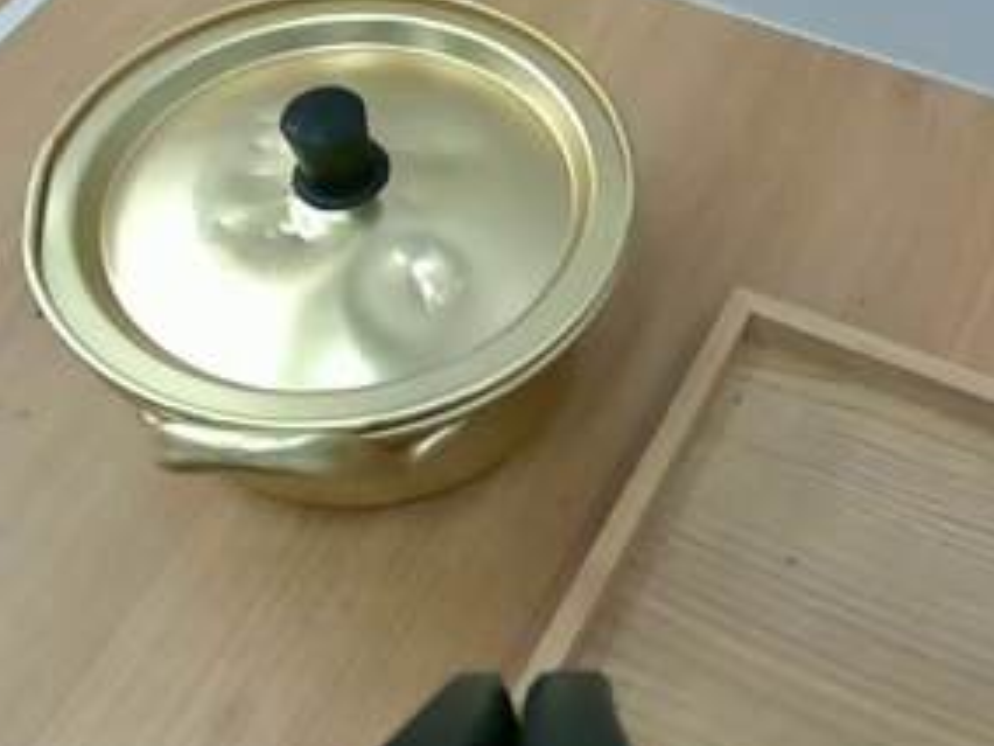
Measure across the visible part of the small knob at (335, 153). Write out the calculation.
Actual size: about 3.3 cm
Opposite edges: (321, 89), (349, 209)
Size in pixels = sqrt((349 - 321)^2 + (209 - 89)^2) = 123 px
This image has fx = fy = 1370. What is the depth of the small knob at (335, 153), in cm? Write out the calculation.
Distance = focal length * actual size / size in pixels = 1370 * 3.3 / 123 = 36.8 cm
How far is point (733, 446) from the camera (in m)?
0.417
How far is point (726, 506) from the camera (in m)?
0.405
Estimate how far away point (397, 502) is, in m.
0.403
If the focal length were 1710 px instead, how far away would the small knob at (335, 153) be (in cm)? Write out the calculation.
Distance = focal length * actual size / size in pixels = 1710 * 3.3 / 123 = 45.9 cm
